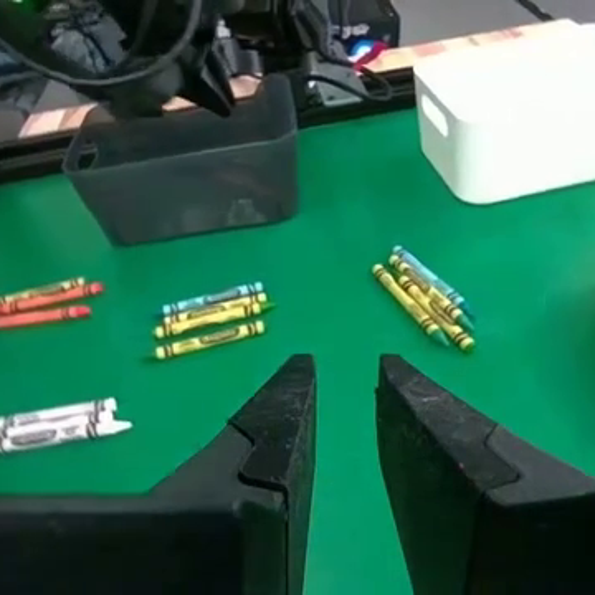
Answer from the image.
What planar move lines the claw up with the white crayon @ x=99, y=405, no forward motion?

Depth aside, aligning with the white crayon @ x=99, y=405 needs a move of 14.3 cm to the left and 13.3 cm down.

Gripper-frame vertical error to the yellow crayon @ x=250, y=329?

The up/down offset of the yellow crayon @ x=250, y=329 from the tool axis, in the gripper's own frame, is 10.1 cm down.

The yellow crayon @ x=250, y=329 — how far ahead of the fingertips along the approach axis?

Counting only the direction the gripper points, the yellow crayon @ x=250, y=329 is ahead of the jaw tips by 25.6 cm.

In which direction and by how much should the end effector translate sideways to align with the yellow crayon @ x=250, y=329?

Measured left/right from the fingertips, the yellow crayon @ x=250, y=329 sits 4.8 cm to the left.

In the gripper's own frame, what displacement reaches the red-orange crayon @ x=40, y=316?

The TCP reaches the red-orange crayon @ x=40, y=316 after a tool-frame translation of 21.9 cm to the left, 10.8 cm down and 29.7 cm forward.

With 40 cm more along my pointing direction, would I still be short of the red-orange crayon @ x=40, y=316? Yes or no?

No

